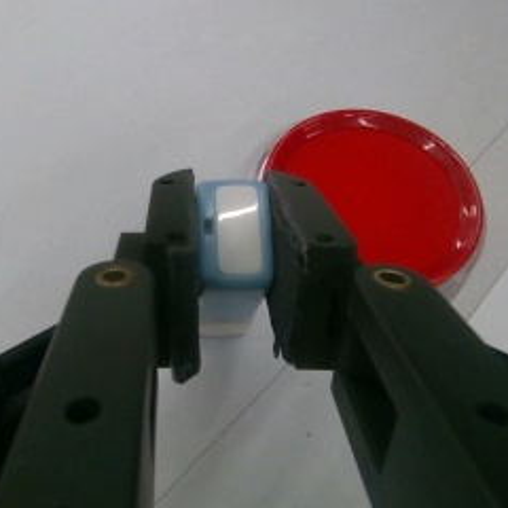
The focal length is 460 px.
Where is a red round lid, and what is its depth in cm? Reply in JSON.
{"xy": [392, 176], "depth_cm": 16.4}
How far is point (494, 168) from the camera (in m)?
0.181
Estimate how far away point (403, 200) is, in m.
0.160
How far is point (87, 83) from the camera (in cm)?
20.1
